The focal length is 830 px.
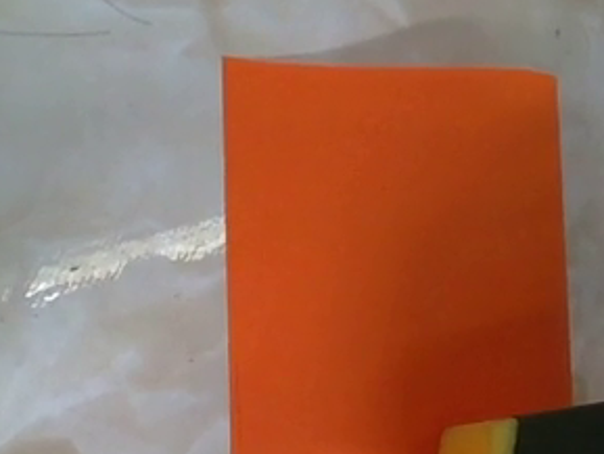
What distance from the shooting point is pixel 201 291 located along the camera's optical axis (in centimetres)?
16.7

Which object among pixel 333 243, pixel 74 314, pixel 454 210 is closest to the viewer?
pixel 74 314

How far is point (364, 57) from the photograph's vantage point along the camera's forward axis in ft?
0.645

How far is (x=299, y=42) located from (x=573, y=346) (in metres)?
0.122

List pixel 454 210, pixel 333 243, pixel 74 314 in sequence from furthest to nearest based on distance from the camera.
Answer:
pixel 454 210
pixel 333 243
pixel 74 314

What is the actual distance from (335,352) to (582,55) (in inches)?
4.98

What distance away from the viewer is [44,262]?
14.8cm

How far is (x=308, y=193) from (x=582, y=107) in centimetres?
10.7

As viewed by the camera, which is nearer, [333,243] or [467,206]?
[333,243]

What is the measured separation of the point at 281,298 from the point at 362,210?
0.100 feet

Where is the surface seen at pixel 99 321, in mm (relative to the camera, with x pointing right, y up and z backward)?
(-38, -18, -153)

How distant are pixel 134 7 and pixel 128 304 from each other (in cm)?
5.7

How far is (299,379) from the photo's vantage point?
179 millimetres

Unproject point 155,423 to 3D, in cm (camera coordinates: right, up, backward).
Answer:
(-2.8, -3.8, -15.9)

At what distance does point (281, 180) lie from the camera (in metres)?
0.180

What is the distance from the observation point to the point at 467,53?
0.714ft

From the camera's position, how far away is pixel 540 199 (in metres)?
0.231

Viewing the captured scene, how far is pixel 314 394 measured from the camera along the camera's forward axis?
181 mm

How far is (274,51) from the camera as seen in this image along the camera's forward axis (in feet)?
0.593

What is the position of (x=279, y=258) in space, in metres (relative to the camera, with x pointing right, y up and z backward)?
(-0.005, -0.007, -0.178)

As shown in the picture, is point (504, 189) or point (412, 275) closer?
point (412, 275)

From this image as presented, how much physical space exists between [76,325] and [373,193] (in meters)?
0.077
